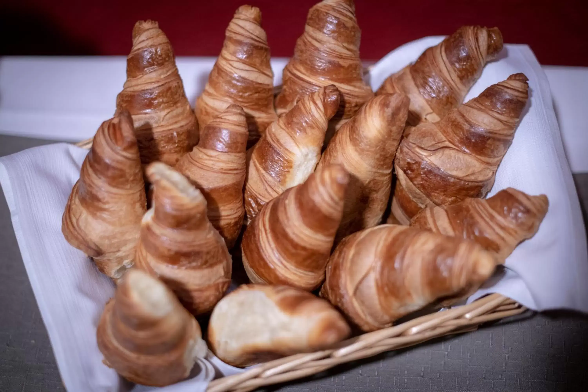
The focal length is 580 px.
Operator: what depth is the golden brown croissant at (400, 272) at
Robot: about 37.5 cm
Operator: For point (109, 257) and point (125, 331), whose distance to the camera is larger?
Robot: point (109, 257)
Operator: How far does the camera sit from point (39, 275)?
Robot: about 42.0 cm
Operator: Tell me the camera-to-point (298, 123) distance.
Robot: about 45.1 cm
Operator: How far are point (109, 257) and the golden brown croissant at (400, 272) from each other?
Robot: about 21.5 cm
